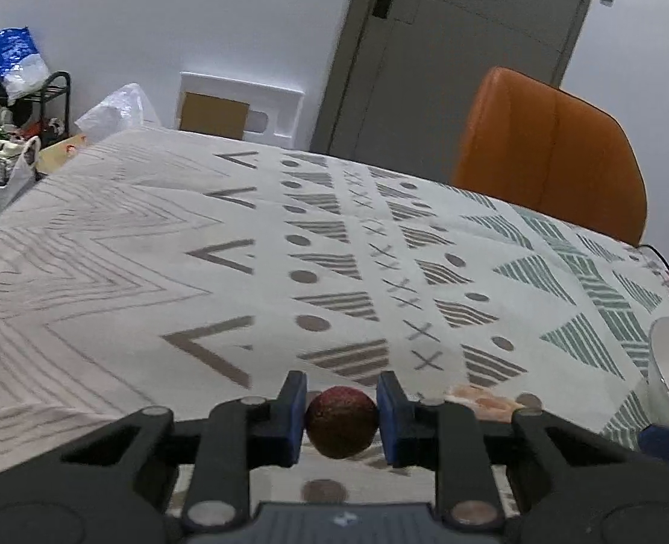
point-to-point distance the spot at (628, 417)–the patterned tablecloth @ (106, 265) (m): 0.34
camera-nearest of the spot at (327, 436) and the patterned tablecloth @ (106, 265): spot at (327, 436)
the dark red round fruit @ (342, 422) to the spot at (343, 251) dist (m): 0.20
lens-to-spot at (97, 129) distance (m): 1.33
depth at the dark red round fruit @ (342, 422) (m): 0.12
